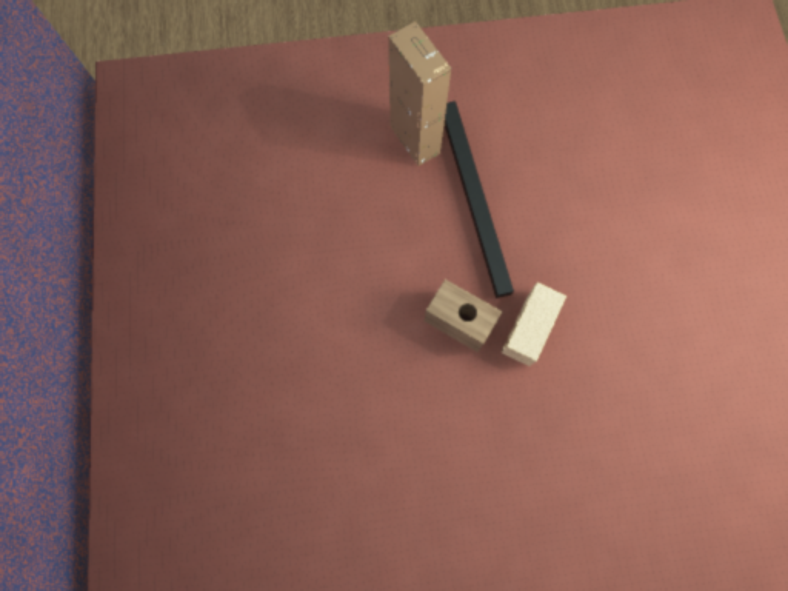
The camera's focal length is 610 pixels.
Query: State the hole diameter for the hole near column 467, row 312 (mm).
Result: 23
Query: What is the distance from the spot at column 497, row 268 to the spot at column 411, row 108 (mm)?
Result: 231
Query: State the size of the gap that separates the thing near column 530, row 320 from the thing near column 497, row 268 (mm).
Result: 20
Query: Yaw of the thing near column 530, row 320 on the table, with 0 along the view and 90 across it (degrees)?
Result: 29
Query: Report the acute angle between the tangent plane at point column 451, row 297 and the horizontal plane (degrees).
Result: 1
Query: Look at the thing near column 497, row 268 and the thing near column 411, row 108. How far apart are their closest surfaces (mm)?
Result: 18
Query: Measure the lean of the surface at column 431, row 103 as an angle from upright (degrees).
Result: 0
